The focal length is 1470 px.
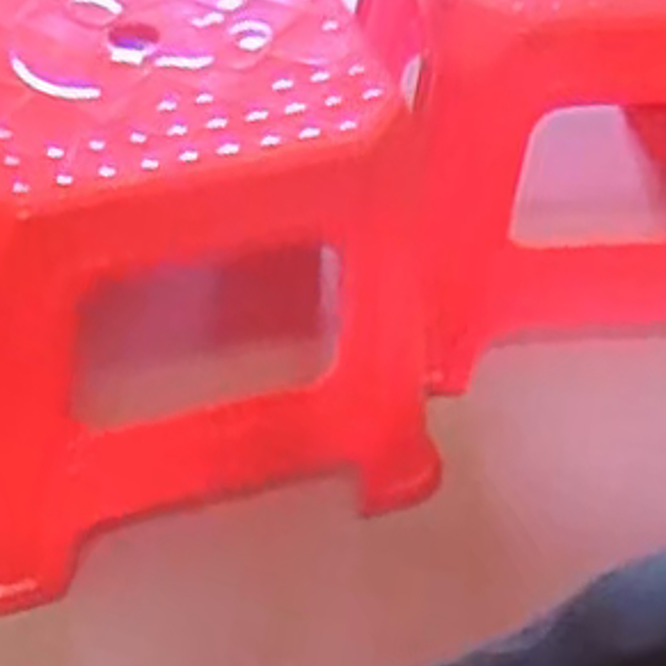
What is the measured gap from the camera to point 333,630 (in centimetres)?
95.0

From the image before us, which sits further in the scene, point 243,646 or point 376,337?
point 243,646

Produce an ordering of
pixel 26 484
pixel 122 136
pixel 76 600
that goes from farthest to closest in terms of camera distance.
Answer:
pixel 76 600 > pixel 26 484 > pixel 122 136

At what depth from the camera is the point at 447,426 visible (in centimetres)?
96.1

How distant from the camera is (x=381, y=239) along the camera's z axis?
0.779 meters

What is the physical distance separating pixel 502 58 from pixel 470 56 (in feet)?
0.075

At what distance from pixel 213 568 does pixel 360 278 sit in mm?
249

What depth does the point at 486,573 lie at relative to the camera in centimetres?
97.1

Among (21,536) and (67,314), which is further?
(21,536)

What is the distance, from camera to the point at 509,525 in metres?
0.974

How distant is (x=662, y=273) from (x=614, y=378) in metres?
0.092

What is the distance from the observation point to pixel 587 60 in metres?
0.834

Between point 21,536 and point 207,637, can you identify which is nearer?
point 21,536

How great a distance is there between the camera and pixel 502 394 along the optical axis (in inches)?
38.18

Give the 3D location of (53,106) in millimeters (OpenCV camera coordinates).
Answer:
(-141, -114, 733)

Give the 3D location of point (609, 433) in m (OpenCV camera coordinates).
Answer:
(0.182, 0.066, 0.983)

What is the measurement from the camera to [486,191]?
0.874 metres

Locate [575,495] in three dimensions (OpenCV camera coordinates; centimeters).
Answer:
(15.9, 10.6, 98.1)

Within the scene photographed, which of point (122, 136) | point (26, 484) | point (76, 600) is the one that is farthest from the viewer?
point (76, 600)

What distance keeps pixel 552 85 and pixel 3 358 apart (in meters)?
0.348

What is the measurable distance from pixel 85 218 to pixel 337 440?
216mm

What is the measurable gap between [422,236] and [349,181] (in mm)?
82

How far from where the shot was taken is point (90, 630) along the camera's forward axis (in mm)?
914
